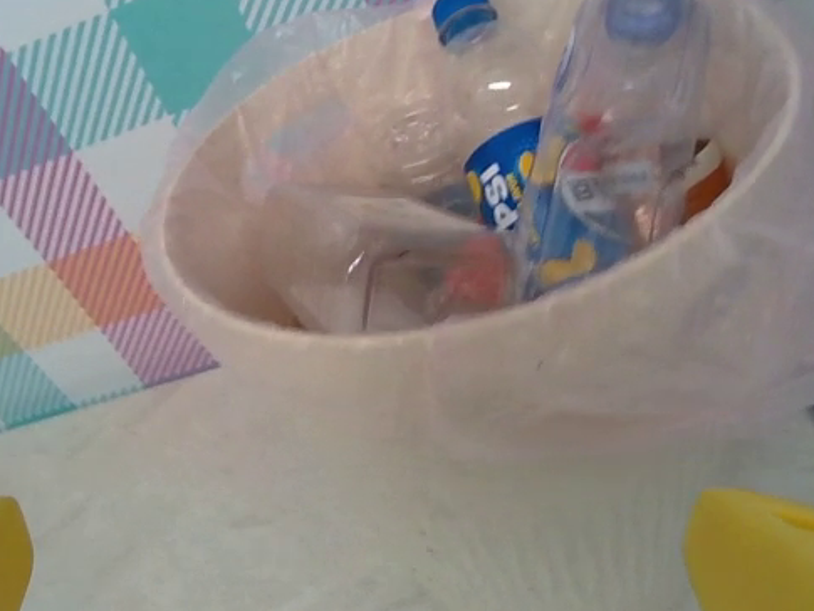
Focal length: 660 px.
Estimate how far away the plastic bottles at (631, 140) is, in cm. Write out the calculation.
Actual size ≈ 6.7 cm
Opposite edges: (545, 116), (695, 158)
Apparent size = √((695 − 545)² + (158 − 116)²) = 156 px
Distance from the camera = focal length × actual size ÷ apparent size = 660 × 6.7 ÷ 156 = 28.3 cm
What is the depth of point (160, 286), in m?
0.265
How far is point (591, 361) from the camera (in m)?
0.181
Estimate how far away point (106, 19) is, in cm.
47.4
